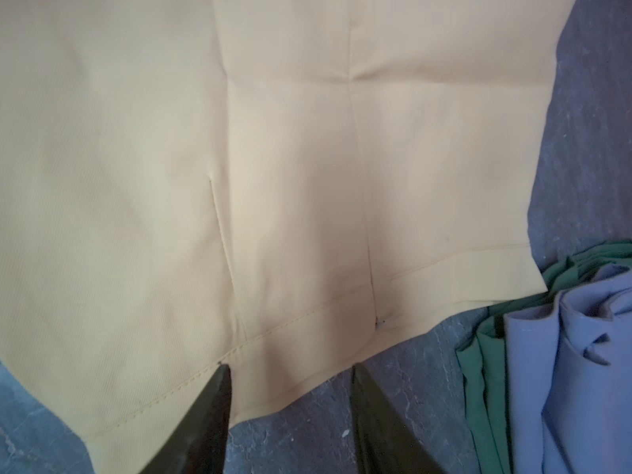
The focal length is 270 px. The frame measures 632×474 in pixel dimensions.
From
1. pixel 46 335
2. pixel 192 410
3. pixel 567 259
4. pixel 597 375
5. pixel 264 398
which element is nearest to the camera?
pixel 192 410

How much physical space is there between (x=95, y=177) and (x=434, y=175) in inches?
8.39

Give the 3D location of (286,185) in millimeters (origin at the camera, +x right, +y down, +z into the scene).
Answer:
(-18, -28, 155)

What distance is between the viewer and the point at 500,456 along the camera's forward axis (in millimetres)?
241

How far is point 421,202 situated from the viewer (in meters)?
0.205

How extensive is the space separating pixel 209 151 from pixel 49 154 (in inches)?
2.66

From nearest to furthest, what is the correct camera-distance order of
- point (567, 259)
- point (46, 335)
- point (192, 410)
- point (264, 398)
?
point (192, 410) → point (46, 335) → point (264, 398) → point (567, 259)

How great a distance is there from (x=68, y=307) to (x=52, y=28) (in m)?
0.114

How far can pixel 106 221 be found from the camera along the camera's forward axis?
0.375ft

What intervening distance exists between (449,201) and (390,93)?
90 millimetres

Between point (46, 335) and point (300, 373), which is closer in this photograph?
point (46, 335)

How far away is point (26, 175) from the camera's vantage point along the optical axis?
0.099m

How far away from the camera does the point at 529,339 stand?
207 mm

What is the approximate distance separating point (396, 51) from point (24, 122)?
0.208 m

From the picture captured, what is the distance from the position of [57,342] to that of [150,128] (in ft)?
0.334

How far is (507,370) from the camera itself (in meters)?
0.222

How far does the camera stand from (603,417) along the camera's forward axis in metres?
0.198

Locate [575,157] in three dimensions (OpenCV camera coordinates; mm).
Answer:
(258, -74, 297)

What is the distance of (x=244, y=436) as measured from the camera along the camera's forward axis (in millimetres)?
156

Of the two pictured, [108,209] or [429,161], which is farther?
[429,161]

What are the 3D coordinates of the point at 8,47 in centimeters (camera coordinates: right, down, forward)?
(-12.6, -7.2, 9.4)

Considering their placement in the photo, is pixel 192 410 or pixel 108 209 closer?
pixel 192 410

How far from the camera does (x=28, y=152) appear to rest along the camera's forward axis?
0.099 metres
